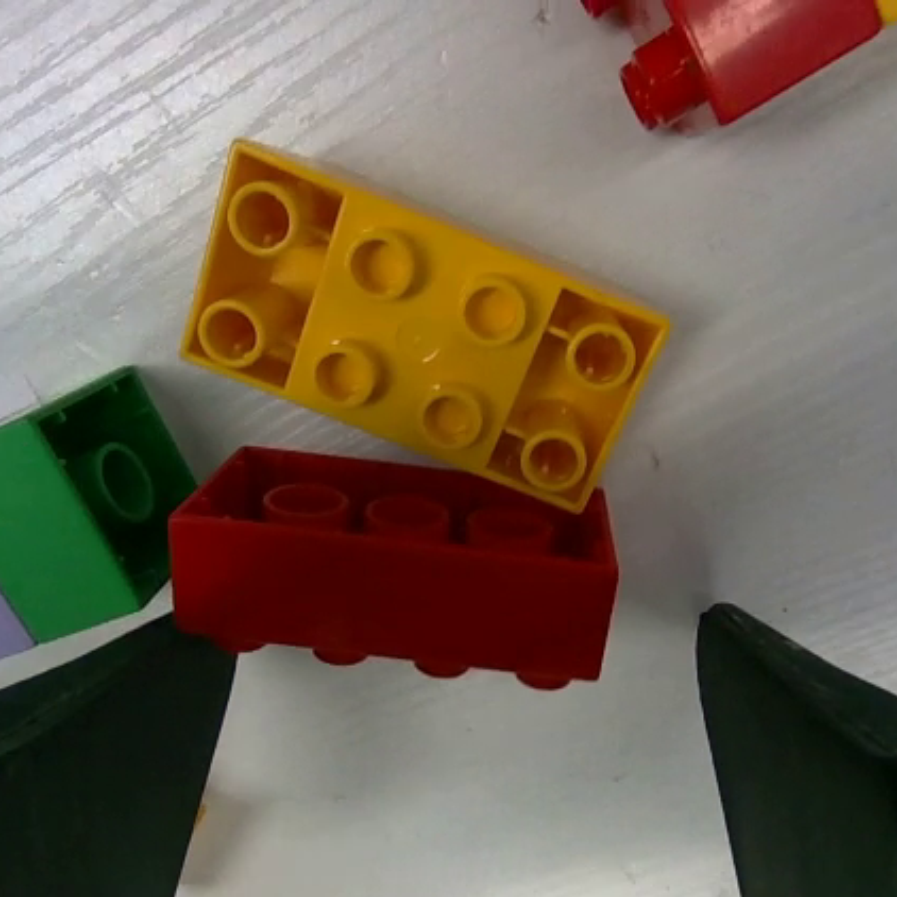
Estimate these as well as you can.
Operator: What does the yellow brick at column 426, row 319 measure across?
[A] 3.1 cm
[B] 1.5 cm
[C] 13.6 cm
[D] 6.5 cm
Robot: A
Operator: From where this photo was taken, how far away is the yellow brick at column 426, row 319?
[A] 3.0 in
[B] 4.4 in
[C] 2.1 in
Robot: B
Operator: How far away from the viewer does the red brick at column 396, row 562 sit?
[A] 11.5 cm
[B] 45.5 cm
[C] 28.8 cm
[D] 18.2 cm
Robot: A
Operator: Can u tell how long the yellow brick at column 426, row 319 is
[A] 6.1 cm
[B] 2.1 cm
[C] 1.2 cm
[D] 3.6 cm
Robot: A
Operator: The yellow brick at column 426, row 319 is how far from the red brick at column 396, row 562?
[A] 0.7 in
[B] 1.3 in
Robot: B
